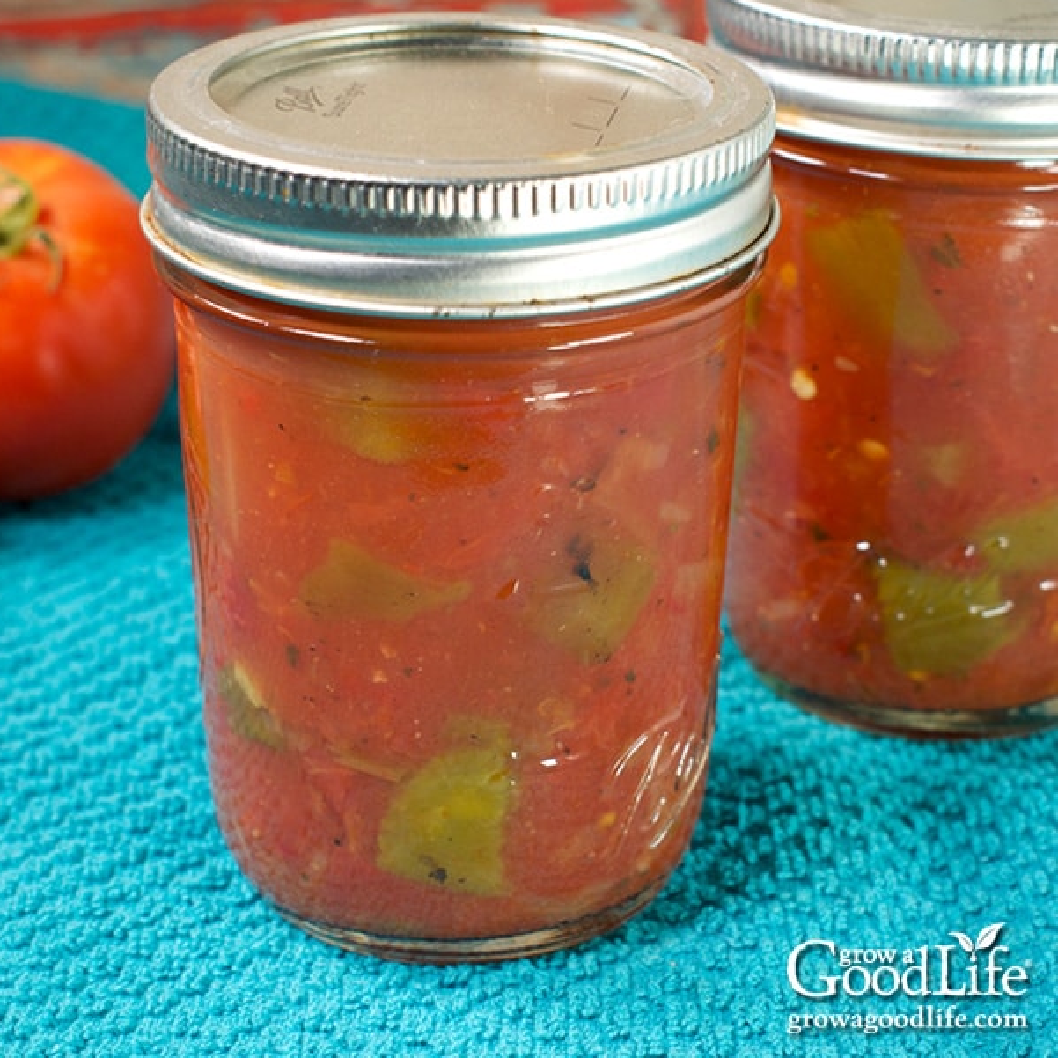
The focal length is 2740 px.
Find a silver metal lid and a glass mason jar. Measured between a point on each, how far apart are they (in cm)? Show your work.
Silver metal lid: pixel (455, 162), depth ≈ 30.2 cm
Glass mason jar: pixel (460, 458), depth ≈ 31.1 cm
Offset across the image ≈ 3.3 cm
Depth offset = 31.1 − 30.2 = 0.9 cm
Total distance = √(offset across the image² + depth offset²) = √(3.3² + 0.9²) = 3.4 cm
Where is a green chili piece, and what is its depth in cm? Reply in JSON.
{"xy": [453, 819], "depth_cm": 33.2}
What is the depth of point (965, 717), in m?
0.39
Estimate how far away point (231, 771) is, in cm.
35.0
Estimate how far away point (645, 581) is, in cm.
32.8
